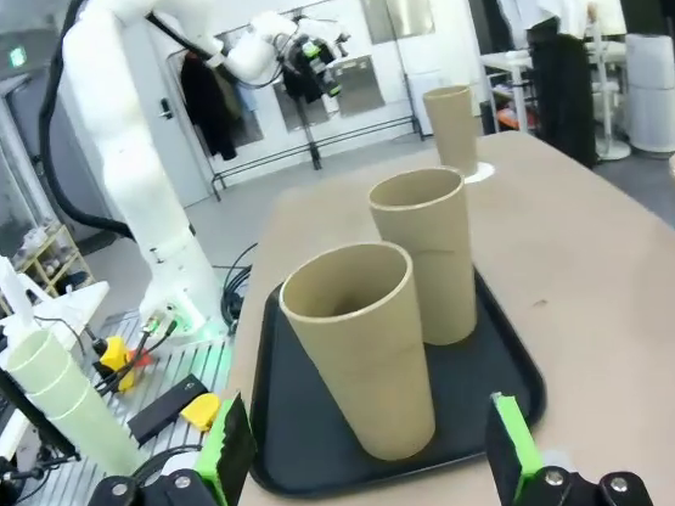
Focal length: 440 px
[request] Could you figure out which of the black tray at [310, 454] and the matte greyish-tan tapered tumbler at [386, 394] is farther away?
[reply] The black tray
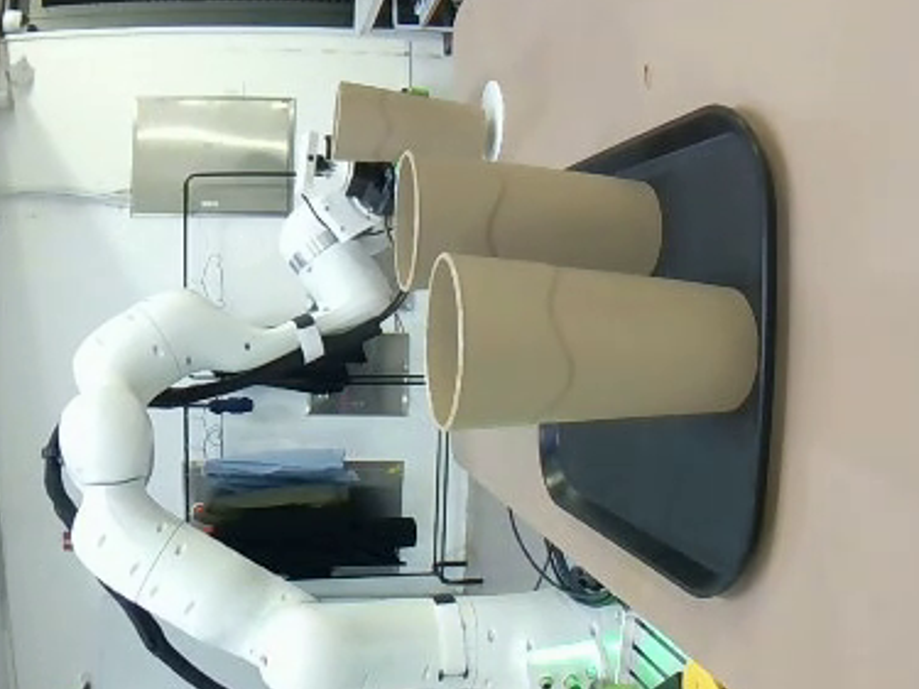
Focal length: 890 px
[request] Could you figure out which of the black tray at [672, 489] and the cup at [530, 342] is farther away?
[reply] The black tray
